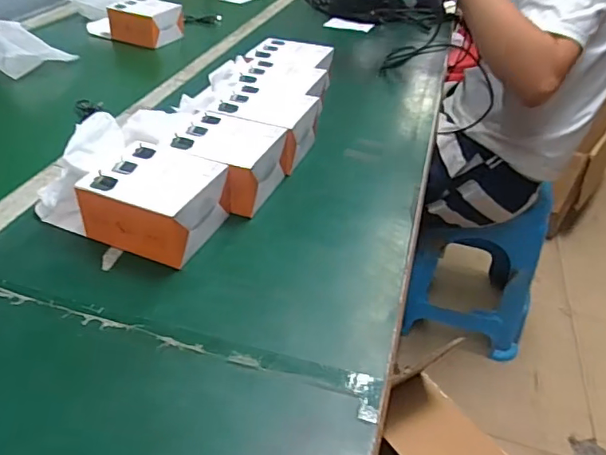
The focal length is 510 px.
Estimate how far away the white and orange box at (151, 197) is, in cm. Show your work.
Edge pixels: (74, 189), (224, 189)
Physical size ≈ 14.8 cm
Size in the image = 224 − 74 = 150 px
Depth = focal length × physical size ÷ size in the image = 510 × 14.8 ÷ 150 = 50.3 cm
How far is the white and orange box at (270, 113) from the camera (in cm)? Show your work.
Edge pixels: (232, 86), (309, 150)
Physical size ≈ 12.5 cm
Size in the image = √((309 − 232)² + (150 − 86)²) = 100 px
Depth = focal length × physical size ÷ size in the image = 510 × 12.5 ÷ 100 = 63.8 cm
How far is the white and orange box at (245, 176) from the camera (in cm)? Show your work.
Edge pixels: (192, 115), (268, 197)
Physical size ≈ 12.5 cm
Size in the image = √((268 − 192)² + (197 − 115)²) = 112 px
Depth = focal length × physical size ÷ size in the image = 510 × 12.5 ÷ 112 = 56.9 cm
